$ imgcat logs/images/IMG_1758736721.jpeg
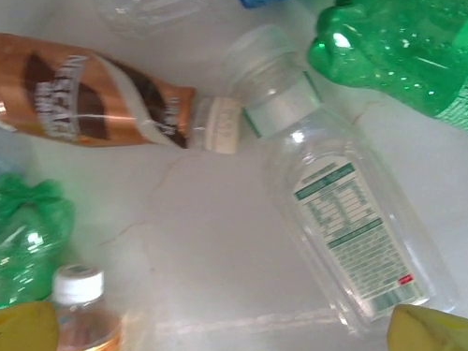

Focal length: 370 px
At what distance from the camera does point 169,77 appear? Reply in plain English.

0.239 meters, roughly.

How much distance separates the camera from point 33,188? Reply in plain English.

Close to 0.232 meters.

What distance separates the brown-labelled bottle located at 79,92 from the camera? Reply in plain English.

That's 0.195 meters.

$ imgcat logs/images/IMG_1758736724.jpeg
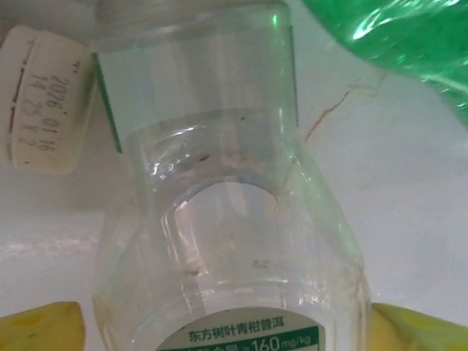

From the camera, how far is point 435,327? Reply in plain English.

About 0.078 meters from the camera.

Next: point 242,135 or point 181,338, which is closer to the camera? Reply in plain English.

Looks like point 181,338.

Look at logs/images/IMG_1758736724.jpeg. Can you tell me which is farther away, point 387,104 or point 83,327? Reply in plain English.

I'd go with point 387,104.

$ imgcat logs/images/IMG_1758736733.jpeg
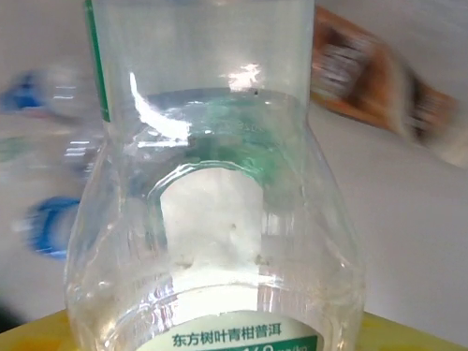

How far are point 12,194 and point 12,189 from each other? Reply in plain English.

It comes to 0.006 meters.

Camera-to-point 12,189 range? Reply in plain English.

Its depth is about 0.471 meters.

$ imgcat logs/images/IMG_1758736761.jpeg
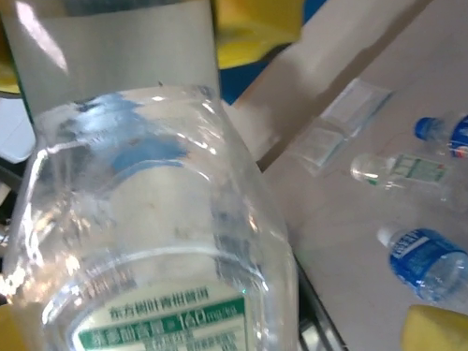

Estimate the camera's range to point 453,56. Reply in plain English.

0.572 meters from the camera.

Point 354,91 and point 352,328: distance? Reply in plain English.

Close to 0.429 meters.

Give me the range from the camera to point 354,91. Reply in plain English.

Looks like 0.690 meters.

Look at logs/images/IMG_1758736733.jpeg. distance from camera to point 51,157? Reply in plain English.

I'd estimate 0.373 meters.

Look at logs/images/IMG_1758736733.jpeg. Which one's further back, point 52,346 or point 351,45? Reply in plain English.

Point 351,45 is the farther one.

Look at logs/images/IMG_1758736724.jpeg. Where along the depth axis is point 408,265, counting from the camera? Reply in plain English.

I'd say 0.137 meters.

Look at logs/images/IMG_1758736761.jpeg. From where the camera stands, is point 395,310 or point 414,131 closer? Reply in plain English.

Point 395,310, it seems.

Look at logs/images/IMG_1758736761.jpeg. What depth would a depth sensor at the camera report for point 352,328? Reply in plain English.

Point 352,328 sits about 0.439 meters away.

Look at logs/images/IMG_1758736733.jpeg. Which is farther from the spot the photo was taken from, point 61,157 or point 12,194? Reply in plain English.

Point 12,194.

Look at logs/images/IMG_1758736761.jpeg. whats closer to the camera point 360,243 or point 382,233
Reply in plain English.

That's point 382,233.

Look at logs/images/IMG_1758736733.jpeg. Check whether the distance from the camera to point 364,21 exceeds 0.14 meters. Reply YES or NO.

YES

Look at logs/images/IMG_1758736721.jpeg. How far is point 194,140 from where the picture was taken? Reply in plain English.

0.211 meters from the camera.

